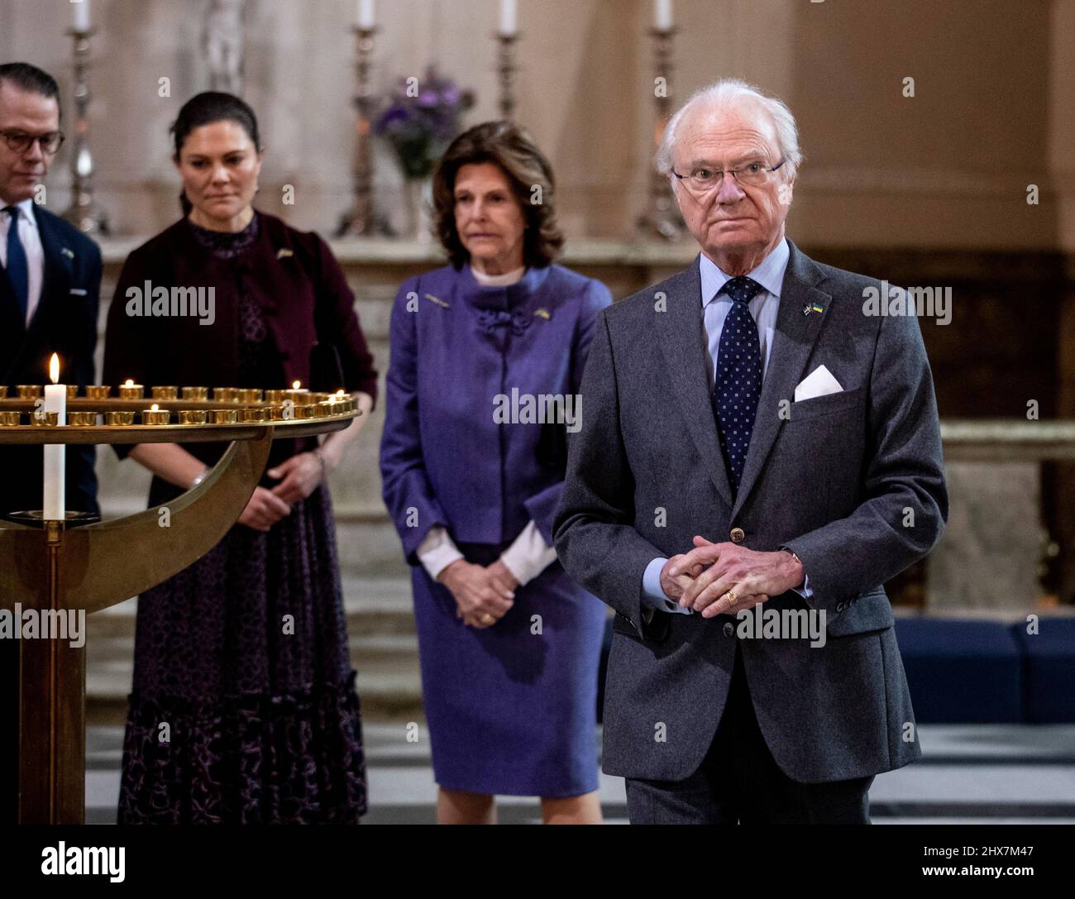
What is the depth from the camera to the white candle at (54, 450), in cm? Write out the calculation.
Opposite edges: (55, 354), (53, 522)
True span across the view ≈ 28.4 cm
Span in pixels = √((55 - 53)² + (522 - 354)²) = 168 px
Focal length ≈ 3100 px
Distance from the camera = focal length × true span / span in pixels = 3100 × 28.4 / 168 = 524.0 cm
